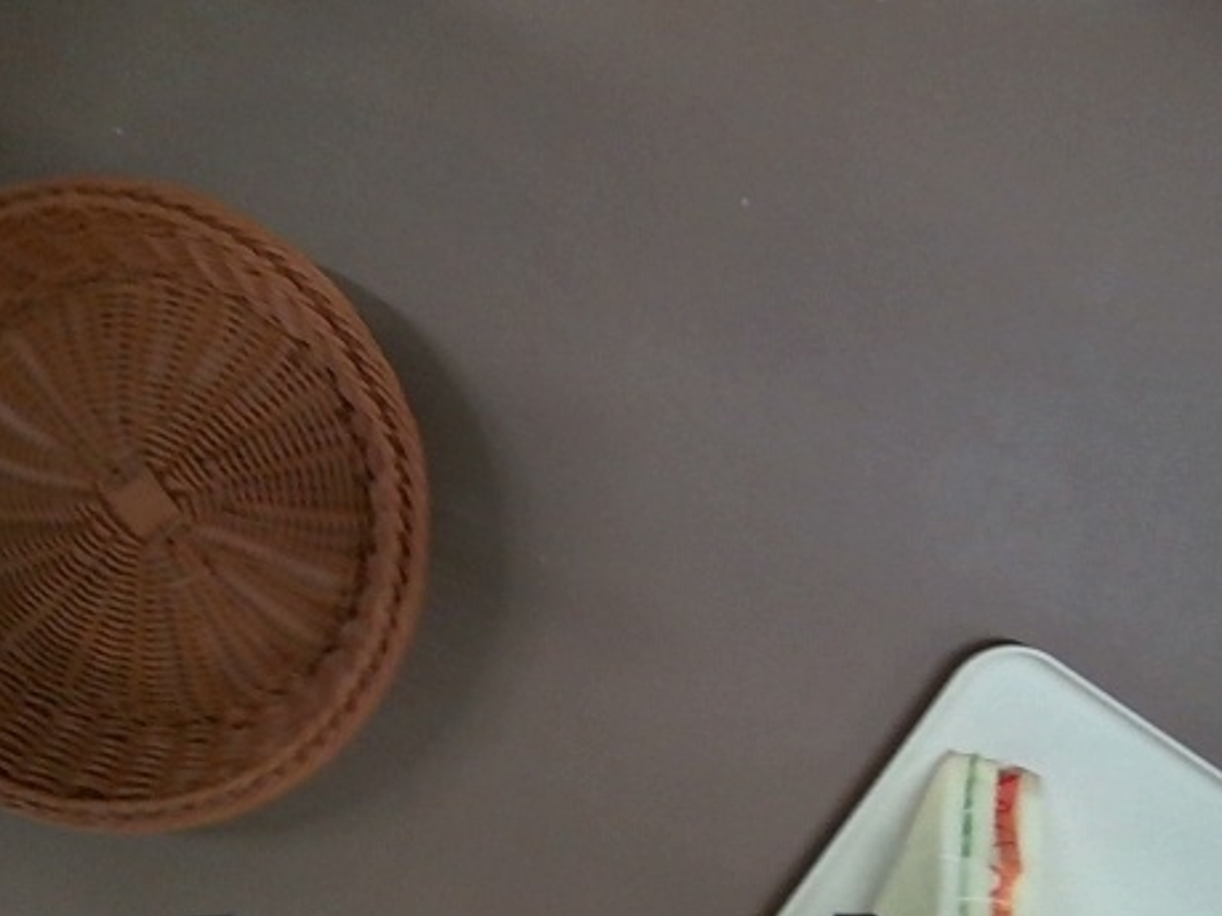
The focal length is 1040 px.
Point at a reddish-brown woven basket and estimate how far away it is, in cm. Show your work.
Location: (123, 485)
Edges: (123, 182), (123, 829)
Apparent span = 829 - 182 = 647 px
Real span ~ 28.8 cm
Depth = focal length * real span / apparent span = 1040 * 28.8 / 647 = 46.3 cm
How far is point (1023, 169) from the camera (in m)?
0.48
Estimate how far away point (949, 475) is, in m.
0.50
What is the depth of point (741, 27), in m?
0.48
